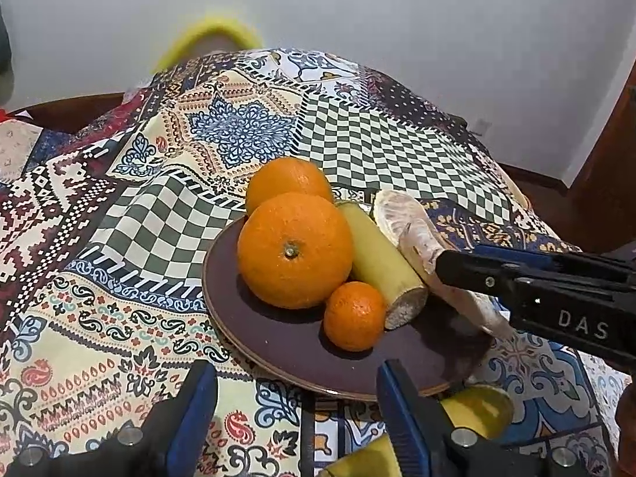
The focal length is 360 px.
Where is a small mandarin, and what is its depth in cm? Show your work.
Pixel: (355, 308)
Edges: (348, 352), (360, 281)
Apparent span = √((360 - 348)² + (352 - 281)²) = 72 px
Actual span ≈ 3.8 cm
Distance = focal length × actual span / apparent span = 360 × 3.8 / 72 = 19.0 cm
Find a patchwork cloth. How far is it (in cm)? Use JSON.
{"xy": [37, 309], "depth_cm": 15.6}
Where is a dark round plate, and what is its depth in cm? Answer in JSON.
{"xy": [298, 361], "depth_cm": 18.0}
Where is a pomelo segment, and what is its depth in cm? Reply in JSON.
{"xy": [394, 213], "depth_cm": 27.4}
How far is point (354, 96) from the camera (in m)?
0.474
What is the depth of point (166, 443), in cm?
7.6
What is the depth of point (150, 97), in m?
0.458
